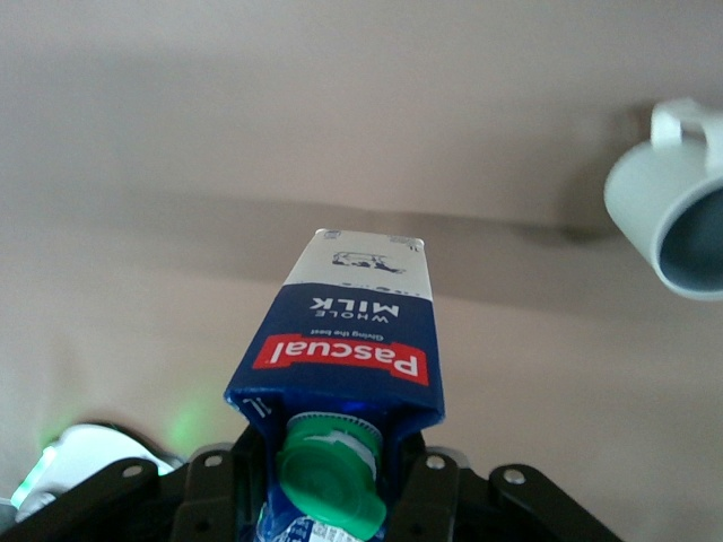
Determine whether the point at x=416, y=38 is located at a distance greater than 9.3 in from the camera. Yes
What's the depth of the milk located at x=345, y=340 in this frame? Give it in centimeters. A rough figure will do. About 15 cm.
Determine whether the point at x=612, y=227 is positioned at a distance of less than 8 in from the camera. No
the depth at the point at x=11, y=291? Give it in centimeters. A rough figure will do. Roughly 49 cm.
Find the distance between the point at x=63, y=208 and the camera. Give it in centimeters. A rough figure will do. 42 cm or so.
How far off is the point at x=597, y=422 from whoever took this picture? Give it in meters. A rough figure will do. Around 0.47 m.
